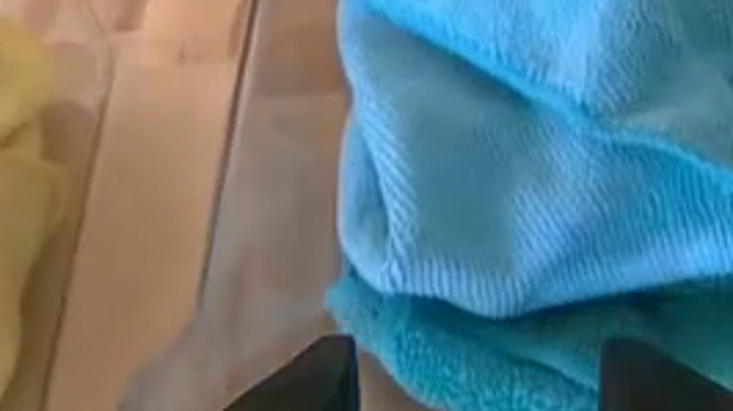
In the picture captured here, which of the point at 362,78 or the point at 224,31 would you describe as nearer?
the point at 362,78

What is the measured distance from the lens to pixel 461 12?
20.7 cm

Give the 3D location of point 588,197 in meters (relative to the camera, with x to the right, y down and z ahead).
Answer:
(0.049, -0.002, 0.193)

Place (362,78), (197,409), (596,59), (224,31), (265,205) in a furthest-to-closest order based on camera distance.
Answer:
(224,31), (265,205), (197,409), (362,78), (596,59)

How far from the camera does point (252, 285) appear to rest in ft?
0.97

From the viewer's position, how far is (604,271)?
19.8 centimetres

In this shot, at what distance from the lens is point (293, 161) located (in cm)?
32.4

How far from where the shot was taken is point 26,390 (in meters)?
0.29

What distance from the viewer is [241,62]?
35.9cm

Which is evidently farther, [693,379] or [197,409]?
[197,409]

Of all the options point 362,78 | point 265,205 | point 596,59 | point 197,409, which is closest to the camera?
point 596,59

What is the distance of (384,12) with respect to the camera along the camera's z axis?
0.22 metres

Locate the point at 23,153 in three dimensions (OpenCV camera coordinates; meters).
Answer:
(-0.112, -0.017, 0.298)

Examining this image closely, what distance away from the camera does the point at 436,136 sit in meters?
0.20

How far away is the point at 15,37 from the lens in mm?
313

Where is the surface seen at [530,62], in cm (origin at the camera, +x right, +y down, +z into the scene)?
(3.7, -3.2, 19.8)

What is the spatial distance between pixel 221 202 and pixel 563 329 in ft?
0.50

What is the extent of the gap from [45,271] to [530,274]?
19.0 cm

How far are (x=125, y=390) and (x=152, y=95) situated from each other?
0.413ft

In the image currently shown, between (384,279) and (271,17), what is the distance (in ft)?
0.66

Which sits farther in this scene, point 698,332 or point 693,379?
point 698,332

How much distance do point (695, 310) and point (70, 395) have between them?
0.632ft
